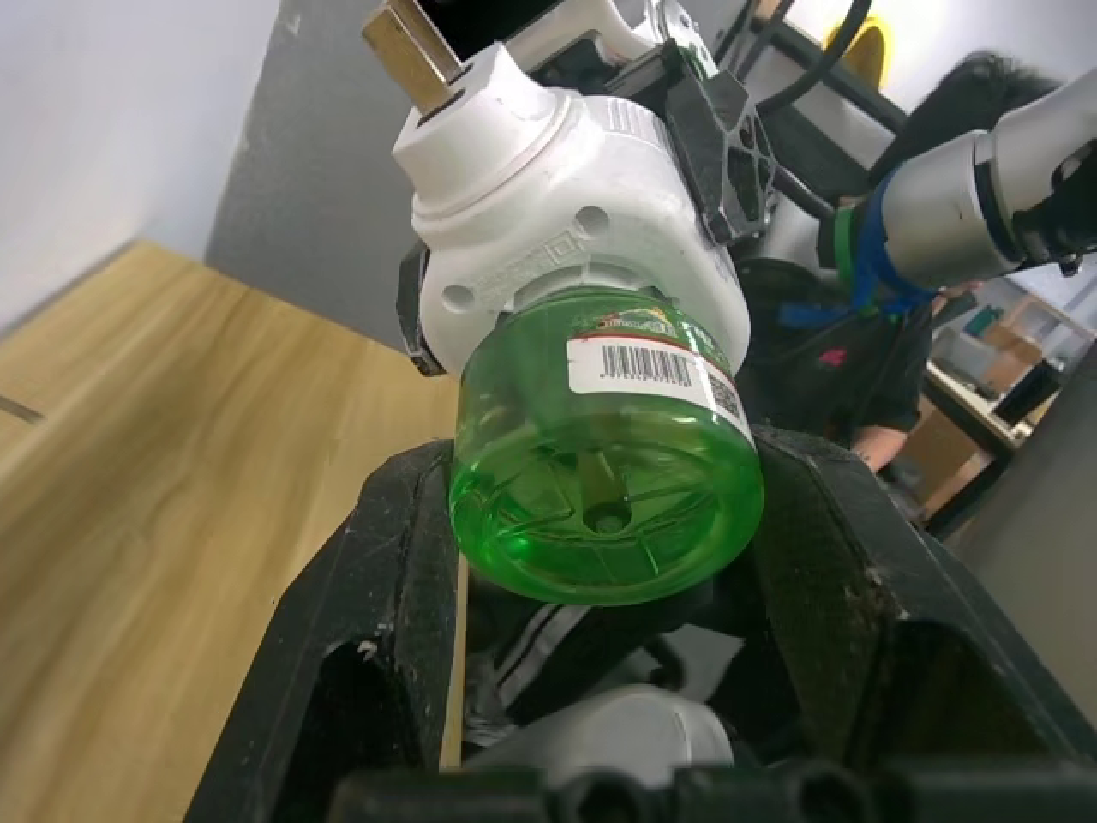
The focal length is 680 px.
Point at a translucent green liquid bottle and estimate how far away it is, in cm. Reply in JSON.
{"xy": [607, 487], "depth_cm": 9.1}
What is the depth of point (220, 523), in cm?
37.9
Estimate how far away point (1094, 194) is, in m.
0.238
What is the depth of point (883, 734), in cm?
6.7
